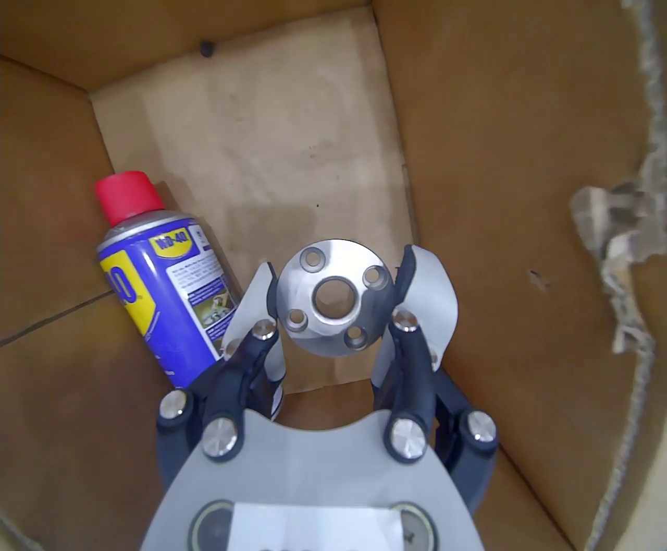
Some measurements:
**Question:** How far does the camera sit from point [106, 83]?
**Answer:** Roughly 0.165 meters from the viewpoint.

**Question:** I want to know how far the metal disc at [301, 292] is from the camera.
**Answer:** 0.110 meters, roughly.

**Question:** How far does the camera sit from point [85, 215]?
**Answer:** The camera is 0.153 meters from point [85, 215].

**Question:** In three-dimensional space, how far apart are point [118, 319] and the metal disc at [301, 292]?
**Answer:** About 0.139 meters.

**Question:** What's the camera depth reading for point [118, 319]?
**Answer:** Around 0.161 meters.

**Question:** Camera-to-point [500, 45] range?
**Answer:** The camera is 0.075 meters from point [500, 45].

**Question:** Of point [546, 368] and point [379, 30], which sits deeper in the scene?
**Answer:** I think point [379, 30].

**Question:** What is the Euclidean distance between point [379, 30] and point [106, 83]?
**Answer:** About 0.198 meters.

